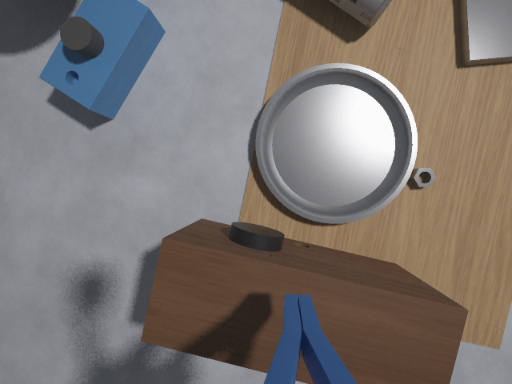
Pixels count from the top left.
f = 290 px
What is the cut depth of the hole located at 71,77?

around 1.1cm

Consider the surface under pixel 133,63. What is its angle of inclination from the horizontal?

around 90 deg

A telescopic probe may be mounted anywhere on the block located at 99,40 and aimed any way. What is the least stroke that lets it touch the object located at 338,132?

around 13.9cm

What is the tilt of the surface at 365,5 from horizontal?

around 64 deg

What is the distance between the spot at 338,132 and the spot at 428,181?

around 10.4cm

